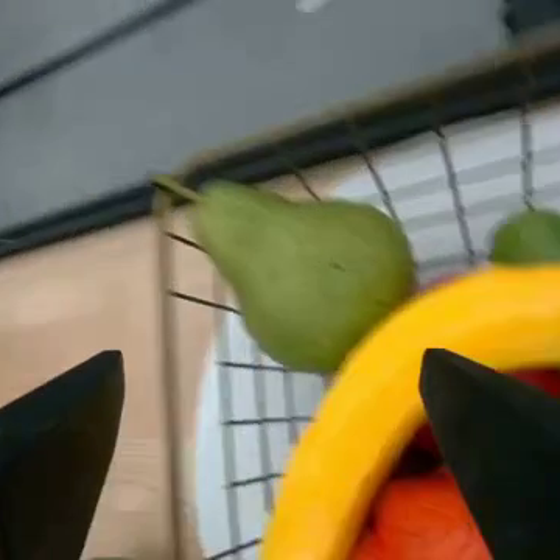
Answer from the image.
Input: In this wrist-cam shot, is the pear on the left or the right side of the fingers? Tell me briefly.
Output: Hmm, right.
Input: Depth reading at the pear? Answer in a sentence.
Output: That's 18.3 cm.
